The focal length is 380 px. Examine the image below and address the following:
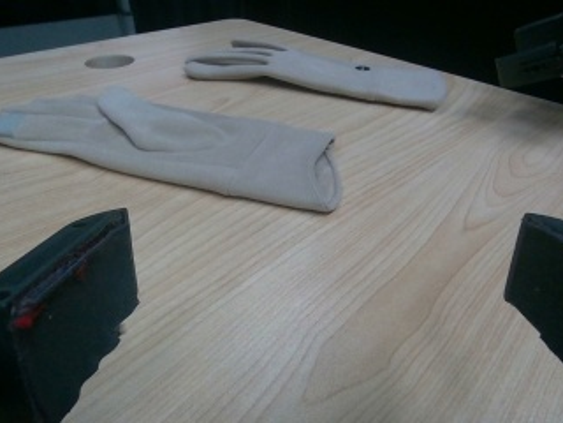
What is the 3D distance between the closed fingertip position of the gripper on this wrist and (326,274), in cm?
6.6

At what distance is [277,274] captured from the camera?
0.571ft

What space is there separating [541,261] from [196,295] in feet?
0.412

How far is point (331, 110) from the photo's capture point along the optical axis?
0.320 m

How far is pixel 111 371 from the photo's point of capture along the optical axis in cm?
13.5

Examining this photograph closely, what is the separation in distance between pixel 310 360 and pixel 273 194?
3.93 inches

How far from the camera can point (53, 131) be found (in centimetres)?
27.0

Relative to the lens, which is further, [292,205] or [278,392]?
[292,205]

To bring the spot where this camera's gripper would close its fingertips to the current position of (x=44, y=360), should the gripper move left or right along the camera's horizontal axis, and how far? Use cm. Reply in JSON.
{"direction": "left", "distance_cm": 4.7}

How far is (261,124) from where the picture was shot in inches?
10.97

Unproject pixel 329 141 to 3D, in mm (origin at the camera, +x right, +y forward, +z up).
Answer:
(34, 266, 48)

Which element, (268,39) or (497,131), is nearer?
(497,131)

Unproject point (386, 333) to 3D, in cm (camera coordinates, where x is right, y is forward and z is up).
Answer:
(4.1, 15.0, -4.8)

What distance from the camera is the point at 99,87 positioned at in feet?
1.145

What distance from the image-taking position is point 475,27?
1.464 feet

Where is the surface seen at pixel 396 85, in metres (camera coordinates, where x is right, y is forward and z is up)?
(0.103, 0.341, 0.113)

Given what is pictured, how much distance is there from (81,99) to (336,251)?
23.6cm

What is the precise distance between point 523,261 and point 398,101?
26.6 cm

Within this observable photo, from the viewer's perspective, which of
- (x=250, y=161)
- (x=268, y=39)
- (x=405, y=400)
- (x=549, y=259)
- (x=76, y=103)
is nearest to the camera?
(x=549, y=259)

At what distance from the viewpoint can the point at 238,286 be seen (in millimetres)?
168

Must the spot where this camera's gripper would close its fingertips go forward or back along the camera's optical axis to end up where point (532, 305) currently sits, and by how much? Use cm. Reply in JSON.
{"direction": "back", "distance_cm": 2.8}

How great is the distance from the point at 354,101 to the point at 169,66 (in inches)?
7.94

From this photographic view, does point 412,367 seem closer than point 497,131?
Yes

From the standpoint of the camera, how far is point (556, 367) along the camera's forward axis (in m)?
0.140

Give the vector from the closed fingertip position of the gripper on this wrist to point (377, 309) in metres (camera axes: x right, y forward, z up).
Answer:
(0.030, 0.046, -0.033)

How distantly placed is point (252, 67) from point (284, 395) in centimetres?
30.4

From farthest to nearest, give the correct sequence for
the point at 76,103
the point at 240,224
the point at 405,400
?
the point at 76,103
the point at 240,224
the point at 405,400
